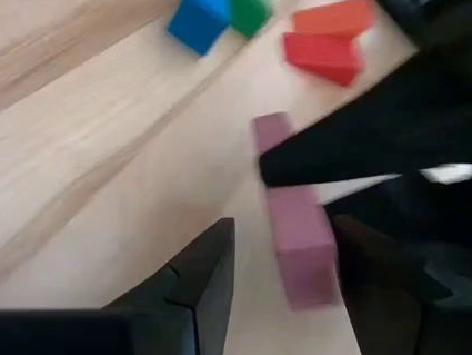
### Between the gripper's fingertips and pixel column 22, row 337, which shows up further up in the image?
the gripper's fingertips

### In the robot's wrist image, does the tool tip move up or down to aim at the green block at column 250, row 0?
up

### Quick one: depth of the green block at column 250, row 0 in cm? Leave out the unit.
22.5

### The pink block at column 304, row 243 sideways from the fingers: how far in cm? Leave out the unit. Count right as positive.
0.4

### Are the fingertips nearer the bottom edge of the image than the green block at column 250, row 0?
yes

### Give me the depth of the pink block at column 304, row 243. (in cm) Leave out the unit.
8.8

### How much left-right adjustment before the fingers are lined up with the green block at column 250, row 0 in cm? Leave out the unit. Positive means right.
-0.8

